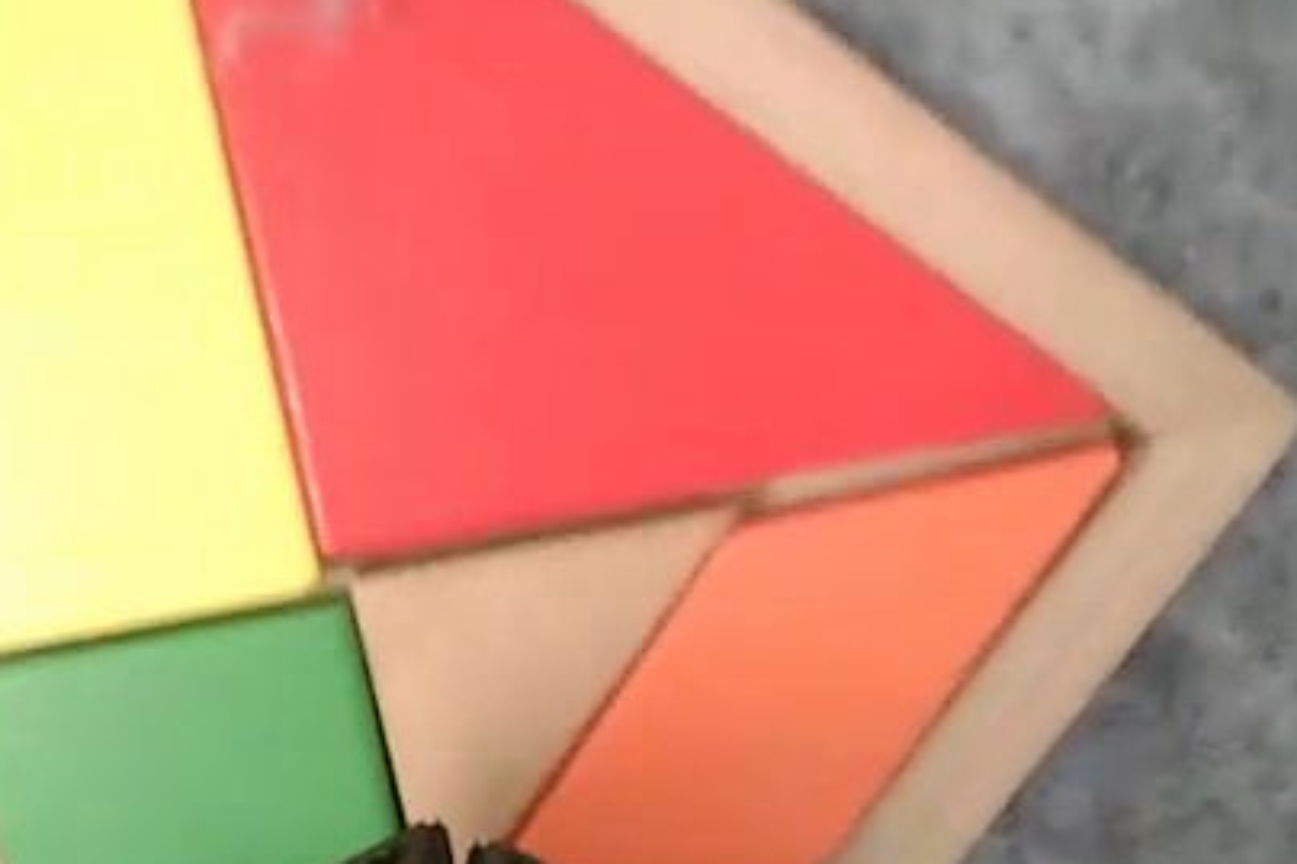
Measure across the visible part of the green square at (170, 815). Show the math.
True span ≈ 3.5 cm
Opposite edges: (5, 857), (382, 762)
Span in the image = √((382 - 5)² + (857 - 762)²) = 389 px
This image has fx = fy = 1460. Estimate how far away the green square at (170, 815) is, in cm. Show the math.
Distance = focal length × true span / span in the image = 1460 × 3.5 / 389 = 13.1 cm
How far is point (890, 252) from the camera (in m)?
0.12
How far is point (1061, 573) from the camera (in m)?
0.13
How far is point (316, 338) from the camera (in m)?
0.12
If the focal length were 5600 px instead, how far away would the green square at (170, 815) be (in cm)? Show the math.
Distance = focal length × true span / span in the image = 5600 × 3.5 / 389 = 50.4 cm
